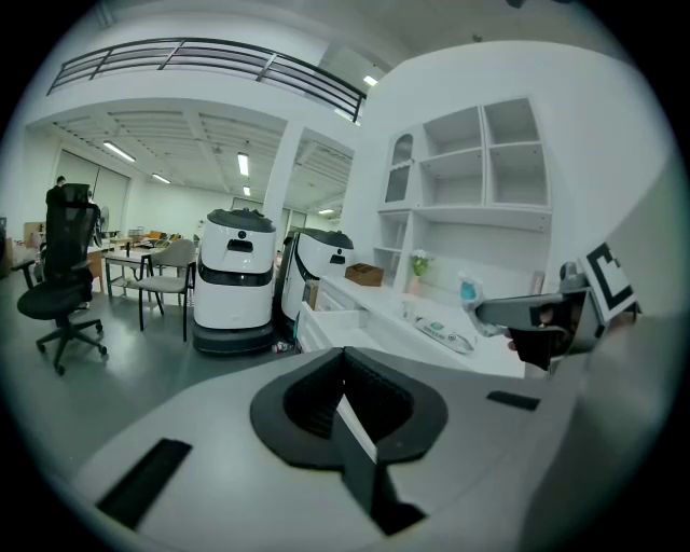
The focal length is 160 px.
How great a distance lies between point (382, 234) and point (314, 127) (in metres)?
1.74

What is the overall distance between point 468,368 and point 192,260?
1.74 m

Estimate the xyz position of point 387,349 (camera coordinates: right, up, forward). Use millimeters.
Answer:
(157, -274, 543)

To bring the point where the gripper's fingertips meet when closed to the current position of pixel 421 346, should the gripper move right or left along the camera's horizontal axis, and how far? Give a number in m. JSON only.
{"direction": "right", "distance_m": 0.208}

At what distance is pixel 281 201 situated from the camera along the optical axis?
5.555 feet

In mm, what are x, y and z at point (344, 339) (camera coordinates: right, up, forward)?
(3, -239, 568)

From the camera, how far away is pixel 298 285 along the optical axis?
1350 millimetres

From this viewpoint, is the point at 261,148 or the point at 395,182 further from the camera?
the point at 261,148

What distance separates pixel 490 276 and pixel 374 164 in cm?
158.9

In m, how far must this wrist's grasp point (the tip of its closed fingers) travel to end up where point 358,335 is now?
0.54

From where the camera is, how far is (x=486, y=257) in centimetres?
70.8

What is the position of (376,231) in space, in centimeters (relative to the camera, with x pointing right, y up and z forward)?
(23.8, 30.7, 113.9)

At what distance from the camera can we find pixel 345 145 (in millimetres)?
1883

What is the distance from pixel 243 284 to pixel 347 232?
4.334 feet

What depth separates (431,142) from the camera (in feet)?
2.82

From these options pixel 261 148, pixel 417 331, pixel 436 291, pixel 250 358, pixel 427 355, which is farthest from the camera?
pixel 261 148

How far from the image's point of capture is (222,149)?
2.23m

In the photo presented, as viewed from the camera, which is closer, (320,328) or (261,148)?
(320,328)

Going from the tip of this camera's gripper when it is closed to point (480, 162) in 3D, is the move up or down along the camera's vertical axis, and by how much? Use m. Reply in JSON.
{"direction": "up", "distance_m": 0.644}

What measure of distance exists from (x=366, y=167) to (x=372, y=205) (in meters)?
0.57

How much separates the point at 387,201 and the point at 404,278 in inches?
21.40

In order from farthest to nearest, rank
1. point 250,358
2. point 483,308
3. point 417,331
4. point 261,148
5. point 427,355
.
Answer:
point 261,148, point 250,358, point 417,331, point 427,355, point 483,308

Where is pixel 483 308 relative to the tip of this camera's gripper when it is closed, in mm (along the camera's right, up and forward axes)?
(164, 10, 52)

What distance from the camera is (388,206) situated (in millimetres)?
1030

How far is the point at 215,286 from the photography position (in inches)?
35.91

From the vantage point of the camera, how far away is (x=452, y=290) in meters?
0.86
